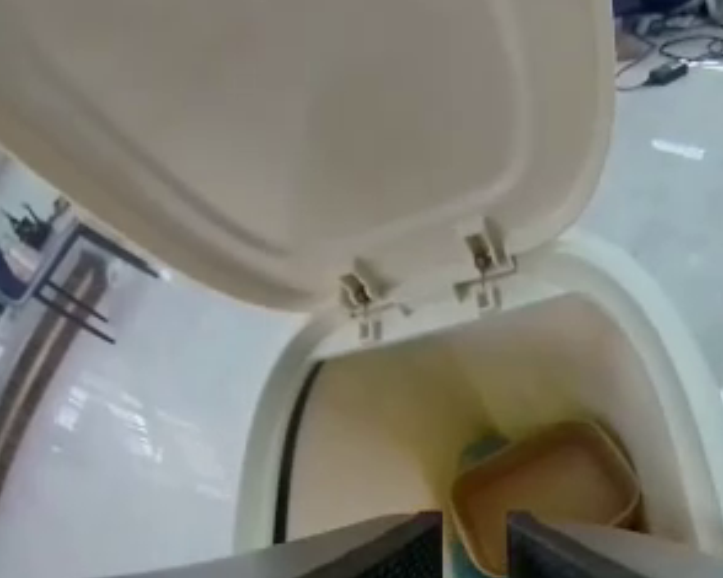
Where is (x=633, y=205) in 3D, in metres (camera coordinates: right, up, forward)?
(0.483, 0.170, 0.558)

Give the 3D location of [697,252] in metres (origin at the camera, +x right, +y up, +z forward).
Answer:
(0.523, 0.076, 0.439)

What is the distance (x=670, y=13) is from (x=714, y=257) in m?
1.03

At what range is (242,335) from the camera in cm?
101.0

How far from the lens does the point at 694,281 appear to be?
1.371 ft

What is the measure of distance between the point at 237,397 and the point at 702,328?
94.3cm

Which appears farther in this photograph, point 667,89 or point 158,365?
point 158,365

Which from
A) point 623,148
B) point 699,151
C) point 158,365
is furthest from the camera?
point 158,365

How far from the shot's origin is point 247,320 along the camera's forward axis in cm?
103.6

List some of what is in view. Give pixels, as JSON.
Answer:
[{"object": "cream trash bin", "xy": [697, 399]}]

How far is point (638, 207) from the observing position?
549 mm

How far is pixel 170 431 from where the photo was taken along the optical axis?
978 mm

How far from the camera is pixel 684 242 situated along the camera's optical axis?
1.513 feet

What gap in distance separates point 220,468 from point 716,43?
1755 millimetres

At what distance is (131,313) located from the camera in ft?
5.43

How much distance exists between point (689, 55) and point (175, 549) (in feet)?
6.05

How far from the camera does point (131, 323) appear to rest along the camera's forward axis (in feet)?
5.21
